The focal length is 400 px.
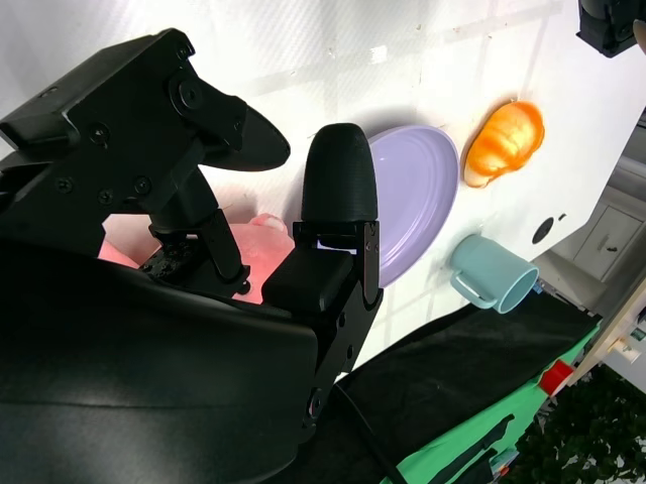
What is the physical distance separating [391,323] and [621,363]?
6.882ft

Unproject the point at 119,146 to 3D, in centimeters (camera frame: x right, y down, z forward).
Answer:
(-3.7, -1.8, 7.1)

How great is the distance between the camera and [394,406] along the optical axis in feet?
2.75

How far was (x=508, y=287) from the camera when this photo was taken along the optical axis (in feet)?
1.61

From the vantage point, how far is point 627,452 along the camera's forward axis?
2936mm

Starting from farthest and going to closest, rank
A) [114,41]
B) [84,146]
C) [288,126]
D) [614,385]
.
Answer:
[614,385] > [288,126] > [114,41] > [84,146]

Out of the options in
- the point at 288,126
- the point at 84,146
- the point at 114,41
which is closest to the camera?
the point at 84,146

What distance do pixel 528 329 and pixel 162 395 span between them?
1108 mm

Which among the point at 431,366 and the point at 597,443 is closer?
the point at 431,366

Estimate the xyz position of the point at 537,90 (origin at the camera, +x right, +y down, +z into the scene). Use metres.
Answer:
(0.249, -0.182, 0.464)

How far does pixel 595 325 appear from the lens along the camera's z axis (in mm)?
1042

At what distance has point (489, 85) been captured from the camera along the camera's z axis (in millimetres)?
406

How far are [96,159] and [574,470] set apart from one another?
13.409 feet

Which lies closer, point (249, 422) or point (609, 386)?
point (249, 422)

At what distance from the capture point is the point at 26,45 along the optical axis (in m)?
0.18

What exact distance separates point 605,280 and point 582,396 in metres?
1.89

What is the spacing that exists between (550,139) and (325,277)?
0.56 m

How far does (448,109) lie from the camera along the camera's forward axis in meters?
0.39

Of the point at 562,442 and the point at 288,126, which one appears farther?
the point at 562,442

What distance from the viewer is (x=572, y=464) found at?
123.75 inches

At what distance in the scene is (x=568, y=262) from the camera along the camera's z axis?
196.5 cm

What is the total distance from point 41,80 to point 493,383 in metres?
0.98

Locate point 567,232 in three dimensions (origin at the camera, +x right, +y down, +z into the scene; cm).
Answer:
(49.9, -2.6, 81.4)
